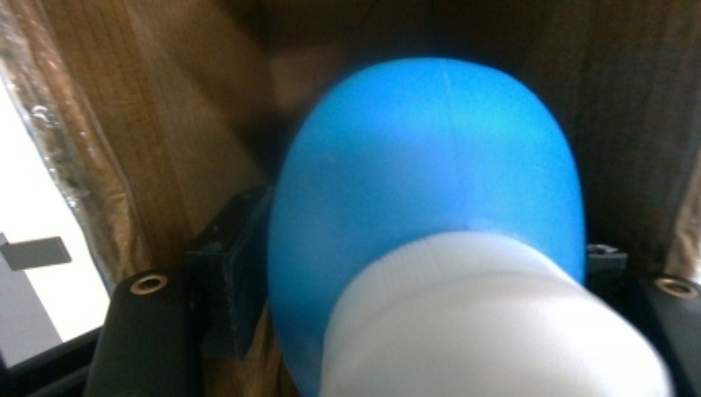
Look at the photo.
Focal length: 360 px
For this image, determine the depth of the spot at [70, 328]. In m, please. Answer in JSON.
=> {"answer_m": 0.285}
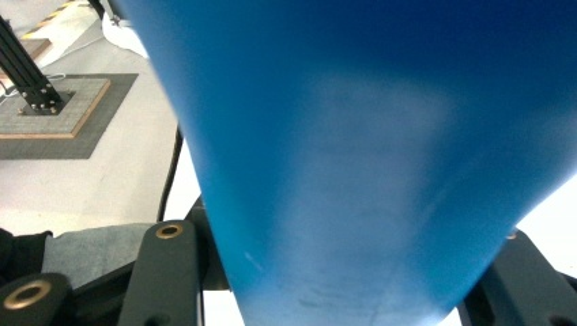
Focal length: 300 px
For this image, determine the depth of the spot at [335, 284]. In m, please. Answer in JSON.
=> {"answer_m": 0.064}
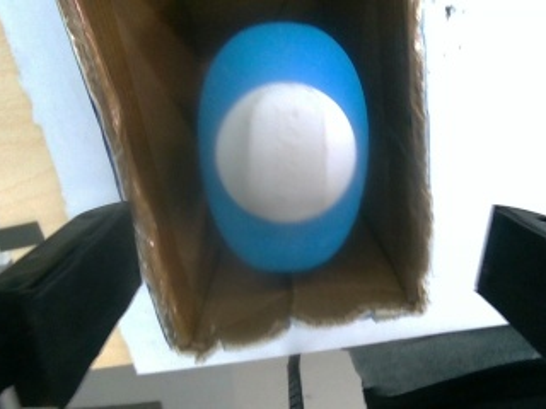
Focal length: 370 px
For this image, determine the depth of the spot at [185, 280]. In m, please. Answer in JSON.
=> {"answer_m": 0.153}
